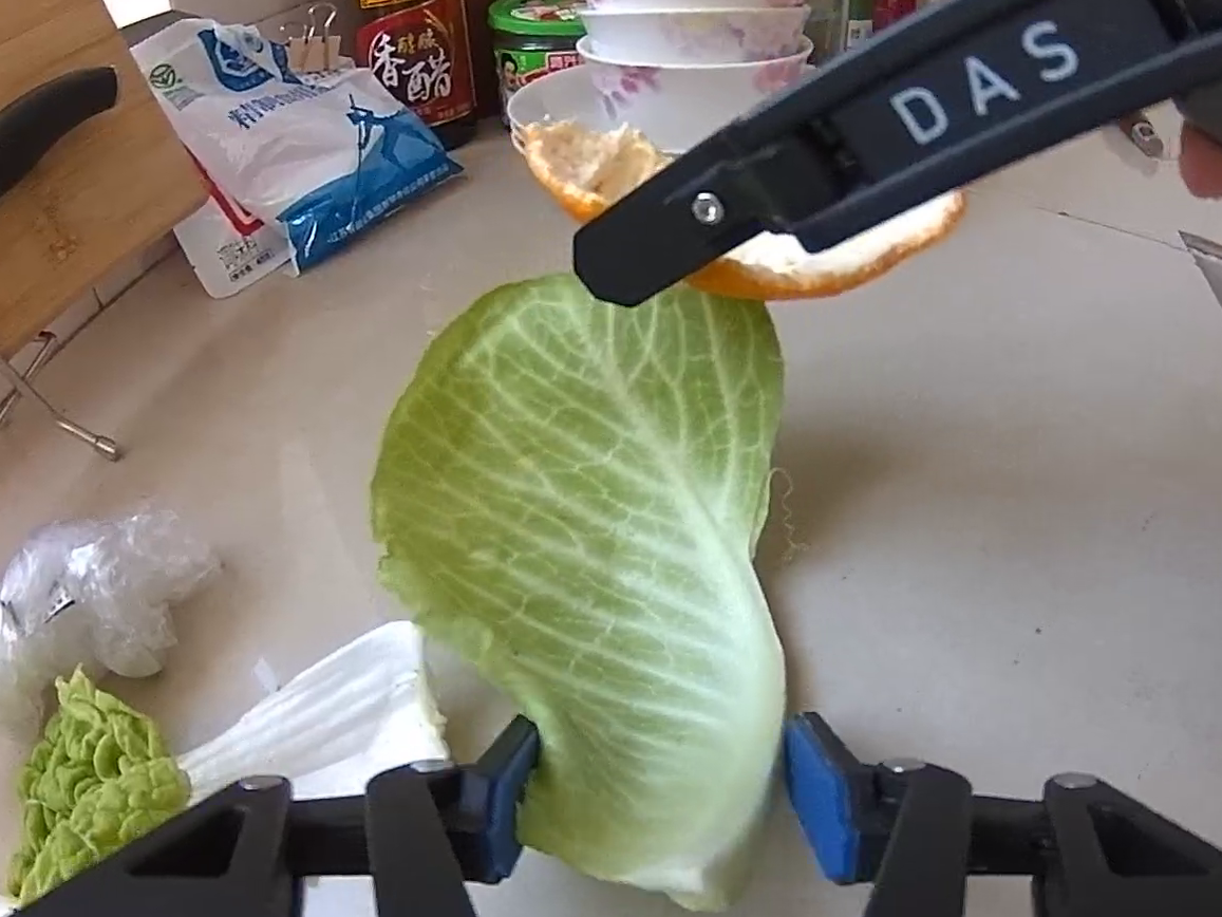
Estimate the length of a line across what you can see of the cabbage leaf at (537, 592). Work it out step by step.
Physical size ≈ 7.3 cm
Edge pixels: (396, 593), (762, 592)
Size in pixels = √((762 − 396)² + (593 − 592)²) = 366 px
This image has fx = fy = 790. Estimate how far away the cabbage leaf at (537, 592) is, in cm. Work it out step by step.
Depth = focal length × physical size / size in pixels = 790 × 7.3 / 366 = 15.8 cm
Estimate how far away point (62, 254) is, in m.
0.22
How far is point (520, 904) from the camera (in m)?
0.15
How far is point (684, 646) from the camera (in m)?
0.14
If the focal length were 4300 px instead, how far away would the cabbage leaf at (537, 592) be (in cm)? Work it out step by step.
Depth = focal length × physical size / size in pixels = 4300 × 7.3 / 366 = 85.8 cm
